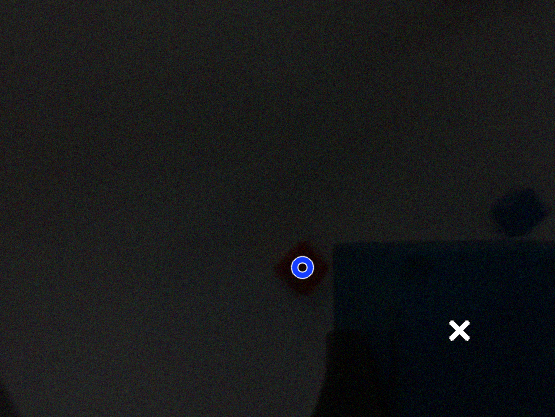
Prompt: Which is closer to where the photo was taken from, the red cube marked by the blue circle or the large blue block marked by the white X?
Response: The large blue block

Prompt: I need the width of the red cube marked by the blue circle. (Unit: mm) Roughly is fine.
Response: About 34 mm

